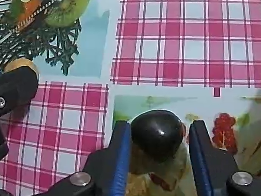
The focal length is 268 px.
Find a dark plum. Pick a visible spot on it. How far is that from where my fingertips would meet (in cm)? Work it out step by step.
Where the fingertips would meet: at (159, 133), depth ≈ 12.9 cm
Dark plum: at (157, 135), depth ≈ 12.2 cm
Forward = object depth - fingertip depth = 12.2 - 12.9 = -0.7 cm
Right of the fingertips ≈ -0.1 cm
Down from the fingertips ≈ -0.1 cm
Total distance = sqrt(forward^2 + right^2 + down^2) = sqrt((-0.7)^2 + (-0.1)^2 + (-0.1)^2) = 0.7 cm
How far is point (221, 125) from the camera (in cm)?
13.8
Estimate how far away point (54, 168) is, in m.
0.140
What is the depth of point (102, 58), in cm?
16.0
